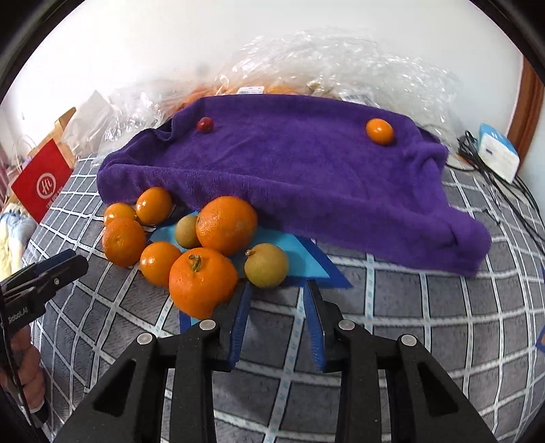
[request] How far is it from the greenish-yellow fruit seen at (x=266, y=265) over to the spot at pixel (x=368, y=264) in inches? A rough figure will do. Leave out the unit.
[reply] 3
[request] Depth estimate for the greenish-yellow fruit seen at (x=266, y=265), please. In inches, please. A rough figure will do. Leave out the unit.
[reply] 5
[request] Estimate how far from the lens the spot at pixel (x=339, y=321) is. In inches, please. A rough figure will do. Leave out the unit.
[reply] 3
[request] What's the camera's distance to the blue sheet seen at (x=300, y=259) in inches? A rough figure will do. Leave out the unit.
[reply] 5
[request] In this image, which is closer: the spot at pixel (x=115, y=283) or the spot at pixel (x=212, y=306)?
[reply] spot at pixel (x=212, y=306)
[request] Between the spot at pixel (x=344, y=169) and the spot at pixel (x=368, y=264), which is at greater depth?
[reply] spot at pixel (x=344, y=169)
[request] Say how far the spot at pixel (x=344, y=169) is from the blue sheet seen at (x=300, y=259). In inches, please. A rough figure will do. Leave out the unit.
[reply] 4
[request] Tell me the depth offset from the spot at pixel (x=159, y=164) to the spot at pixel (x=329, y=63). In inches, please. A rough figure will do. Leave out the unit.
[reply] 2
